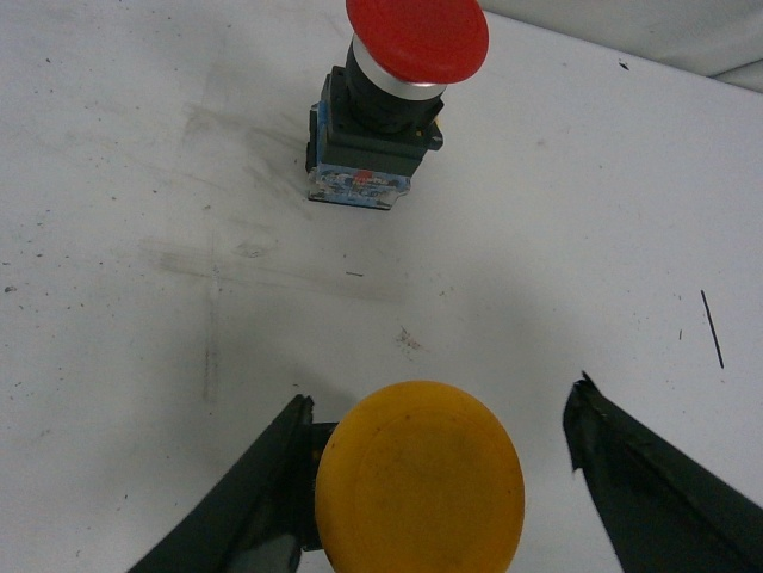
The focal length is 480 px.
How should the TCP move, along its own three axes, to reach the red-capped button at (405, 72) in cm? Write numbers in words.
zero centimetres to the left, six centimetres up and five centimetres forward
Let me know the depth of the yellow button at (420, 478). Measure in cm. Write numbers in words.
eight centimetres
